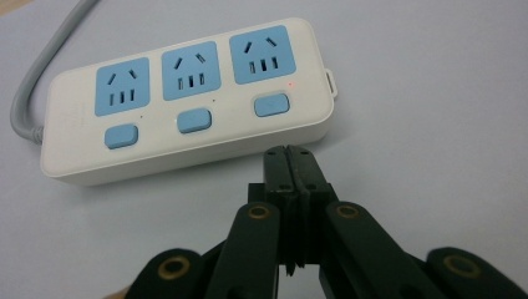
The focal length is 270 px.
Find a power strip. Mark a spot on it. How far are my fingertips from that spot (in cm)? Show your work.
Where the fingertips would meet: pixel (287, 167), depth: about 11.4 cm
Power strip: pixel (188, 101), depth: about 15.0 cm
Ahead = object depth - fingertip depth = 15.0 - 11.4 = 3.6 cm
Right of the fingertips: about -5.2 cm
Down from the fingertips: about -3.4 cm
Total distance = sqrt(ahead^2 + right^2 + down^2) = sqrt(3.6^2 + (-5.2)^2 + (-3.4)^2) = 7.2 cm
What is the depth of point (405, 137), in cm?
15.9
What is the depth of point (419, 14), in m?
0.185
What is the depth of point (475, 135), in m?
0.155
